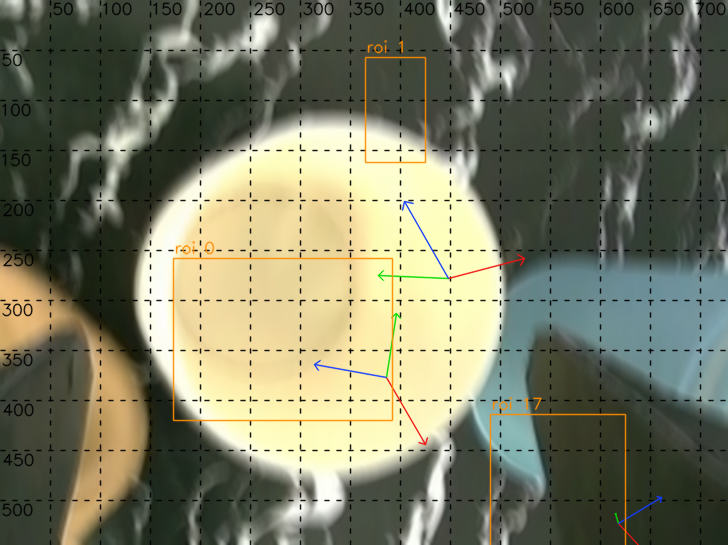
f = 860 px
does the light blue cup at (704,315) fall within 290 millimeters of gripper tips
Yes
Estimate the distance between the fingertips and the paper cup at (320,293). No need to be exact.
147 millimeters
